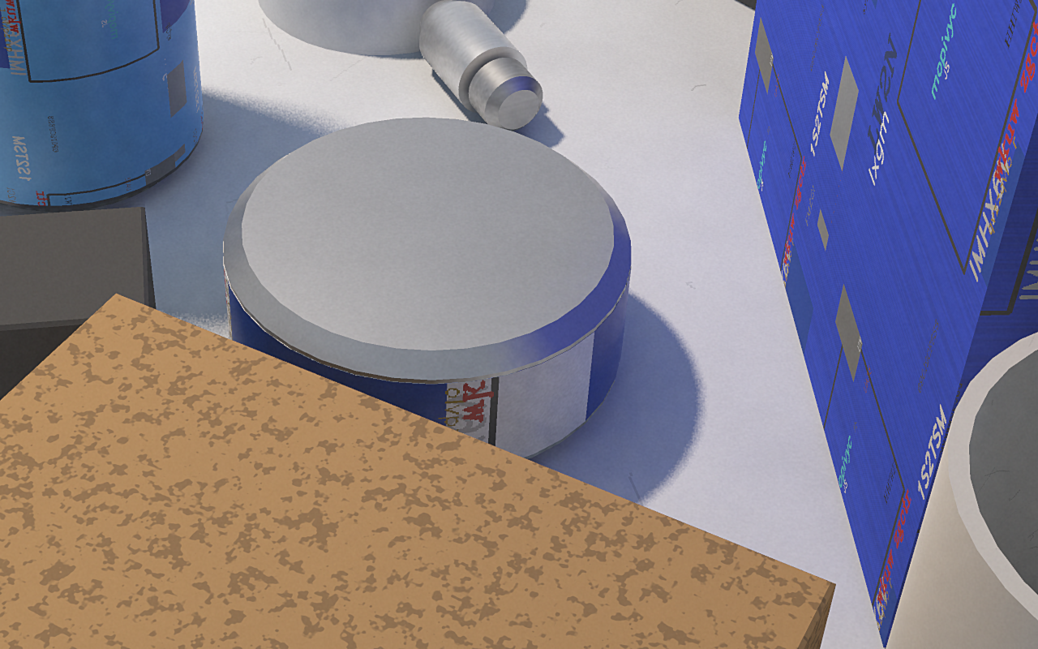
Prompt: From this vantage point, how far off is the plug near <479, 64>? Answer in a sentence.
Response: From the viewpoint of this photo, the plug near <479, 64> is 0.456m away.

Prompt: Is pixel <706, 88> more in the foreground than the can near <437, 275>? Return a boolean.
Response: false

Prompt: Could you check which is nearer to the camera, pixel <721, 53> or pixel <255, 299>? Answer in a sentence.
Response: Comparing how far pixel <721, 53> and pixel <255, 299> are from the camera, the nearer is pixel <255, 299>.

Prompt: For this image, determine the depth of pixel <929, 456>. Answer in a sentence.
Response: In this image, the depth of pixel <929, 456> is roughly 0.313m.

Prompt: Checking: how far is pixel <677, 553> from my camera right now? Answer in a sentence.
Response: The estimated depth of pixel <677, 553> from the camera is 0.306m.

